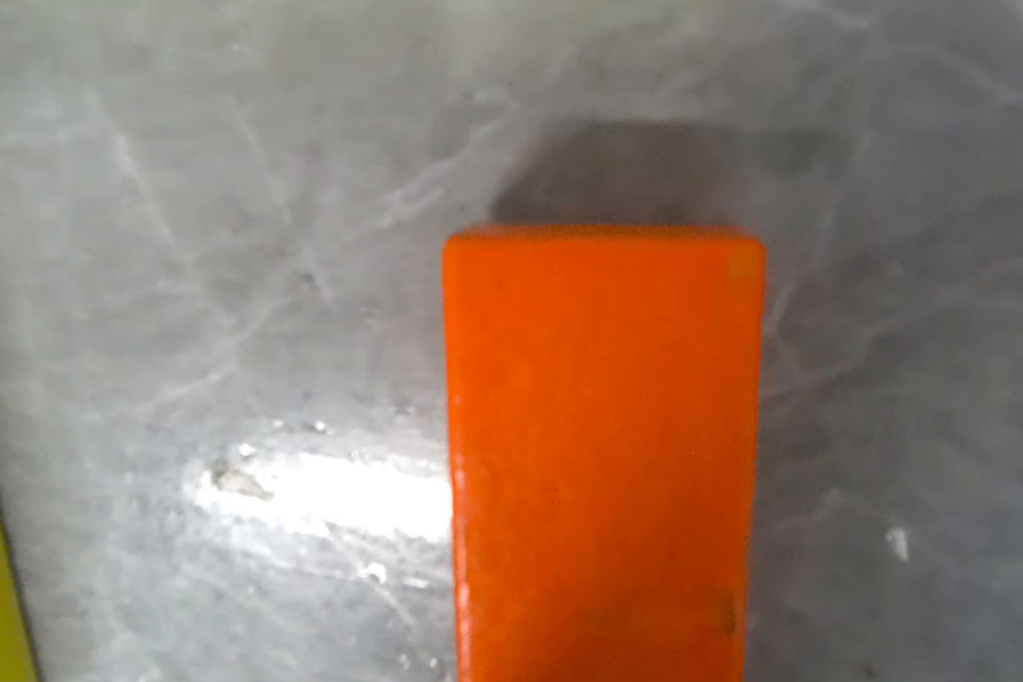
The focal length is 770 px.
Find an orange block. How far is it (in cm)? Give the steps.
Position in the image: (552, 419)
Opposite edges: (459, 645), (743, 645)
Size in pixels = 743 − 459 = 284 px
Real size ≈ 2.7 cm
Distance from the camera = focal length × real size ÷ size in pixels = 770 × 2.7 ÷ 284 = 7.3 cm
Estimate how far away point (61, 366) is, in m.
0.094
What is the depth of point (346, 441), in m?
0.093
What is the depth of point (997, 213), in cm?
7.8
